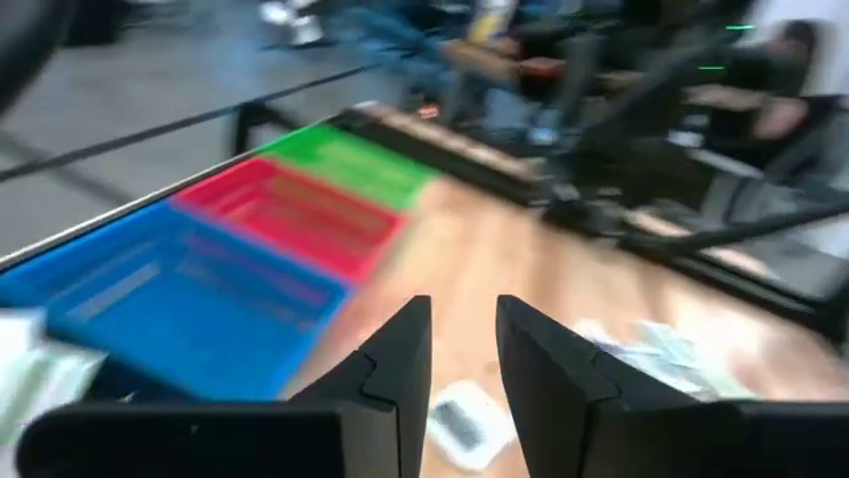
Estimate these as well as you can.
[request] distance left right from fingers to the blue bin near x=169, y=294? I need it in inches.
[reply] left 7.7 inches
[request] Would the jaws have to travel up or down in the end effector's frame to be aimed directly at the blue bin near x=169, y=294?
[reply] down
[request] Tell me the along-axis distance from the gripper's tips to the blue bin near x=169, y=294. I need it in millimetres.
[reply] 177 millimetres
